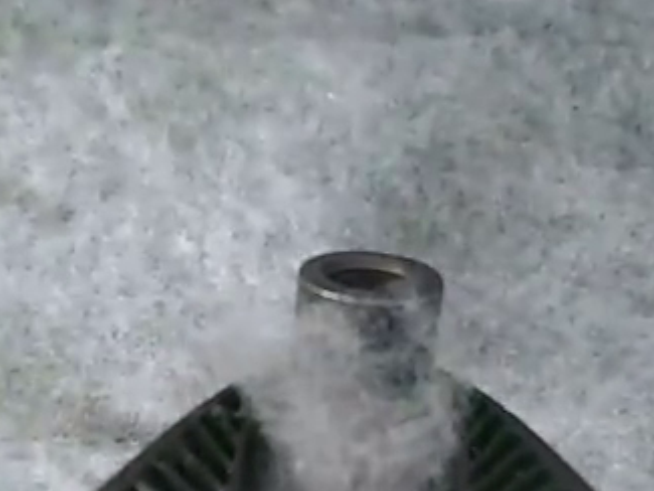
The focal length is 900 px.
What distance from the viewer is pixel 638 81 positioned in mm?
134

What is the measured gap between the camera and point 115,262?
0.491 feet

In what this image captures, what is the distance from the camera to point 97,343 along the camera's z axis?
153 millimetres

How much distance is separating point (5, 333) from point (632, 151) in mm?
105

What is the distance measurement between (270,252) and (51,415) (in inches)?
1.83

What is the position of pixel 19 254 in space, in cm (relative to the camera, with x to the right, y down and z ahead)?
(-4.9, 0.1, 15.1)

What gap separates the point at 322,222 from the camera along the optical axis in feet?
0.47

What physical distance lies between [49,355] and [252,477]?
0.176 ft

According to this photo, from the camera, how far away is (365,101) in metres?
0.14

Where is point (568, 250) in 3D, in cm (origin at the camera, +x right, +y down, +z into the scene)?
(3.8, 0.1, 14.0)

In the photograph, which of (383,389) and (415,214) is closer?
(383,389)

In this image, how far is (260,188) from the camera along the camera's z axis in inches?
5.68

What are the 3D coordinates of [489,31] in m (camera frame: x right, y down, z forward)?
(0.025, -0.033, 0.136)

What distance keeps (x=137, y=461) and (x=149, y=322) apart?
4.3 centimetres

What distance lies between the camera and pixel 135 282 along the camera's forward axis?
15.0 cm

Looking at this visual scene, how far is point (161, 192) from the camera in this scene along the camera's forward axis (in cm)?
14.7

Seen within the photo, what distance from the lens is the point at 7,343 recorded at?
155 mm

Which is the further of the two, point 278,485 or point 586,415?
point 586,415

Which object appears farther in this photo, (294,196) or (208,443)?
(294,196)
